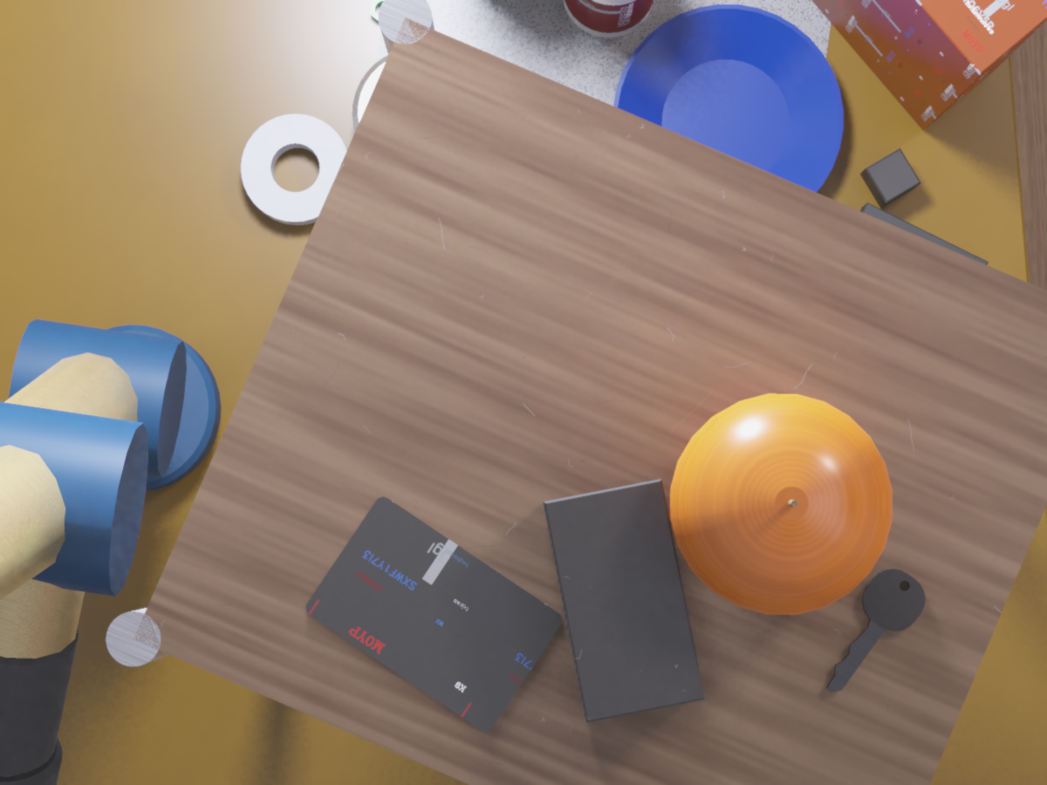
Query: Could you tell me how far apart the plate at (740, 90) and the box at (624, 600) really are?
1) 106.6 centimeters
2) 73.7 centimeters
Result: 2
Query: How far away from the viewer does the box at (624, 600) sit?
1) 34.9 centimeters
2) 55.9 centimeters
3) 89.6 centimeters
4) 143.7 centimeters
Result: 3
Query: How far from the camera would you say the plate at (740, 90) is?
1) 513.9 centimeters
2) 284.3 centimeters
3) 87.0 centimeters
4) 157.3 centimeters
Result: 4
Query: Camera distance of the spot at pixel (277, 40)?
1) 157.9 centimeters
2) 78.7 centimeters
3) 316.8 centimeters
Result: 1
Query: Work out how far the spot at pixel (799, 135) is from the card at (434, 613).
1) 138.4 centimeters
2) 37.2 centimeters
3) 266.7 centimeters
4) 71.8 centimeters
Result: 4
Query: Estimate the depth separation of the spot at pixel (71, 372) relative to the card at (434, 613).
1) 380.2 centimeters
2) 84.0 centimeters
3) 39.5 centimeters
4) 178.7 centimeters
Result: 3
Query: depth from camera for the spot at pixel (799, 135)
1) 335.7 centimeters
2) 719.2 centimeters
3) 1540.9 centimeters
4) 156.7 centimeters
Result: 4
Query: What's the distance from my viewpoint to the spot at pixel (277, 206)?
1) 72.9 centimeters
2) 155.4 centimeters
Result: 2
